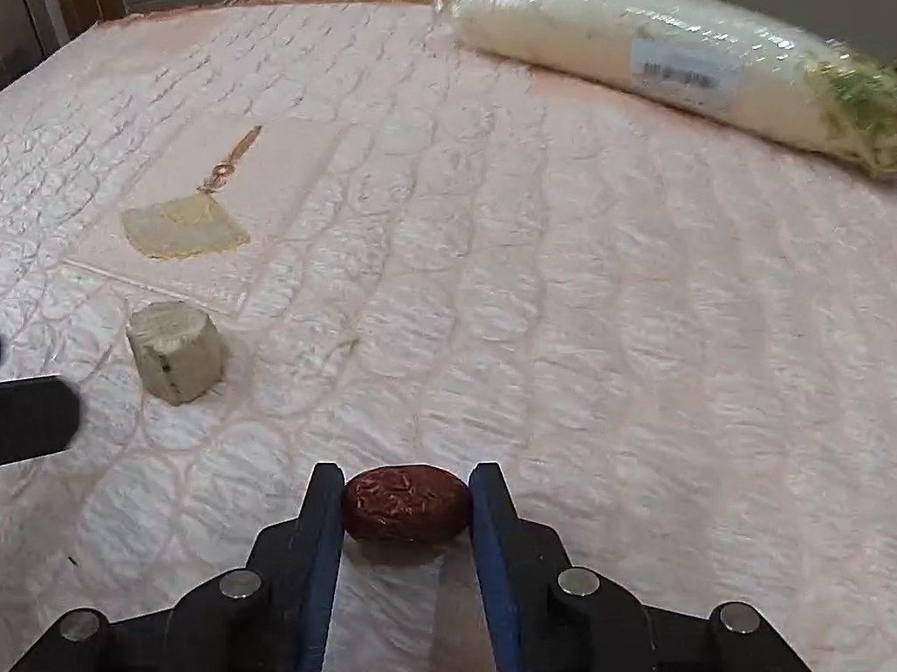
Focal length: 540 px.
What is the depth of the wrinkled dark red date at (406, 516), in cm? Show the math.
True size: about 1.8 cm
Endpoints: (406, 464), (406, 546)
Size in pixels = 546 - 464 = 82 px
Distance = focal length * true size / size in pixels = 540 * 1.8 / 82 = 11.9 cm
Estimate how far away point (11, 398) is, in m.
0.096
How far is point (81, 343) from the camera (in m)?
0.177
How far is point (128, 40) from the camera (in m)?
0.430
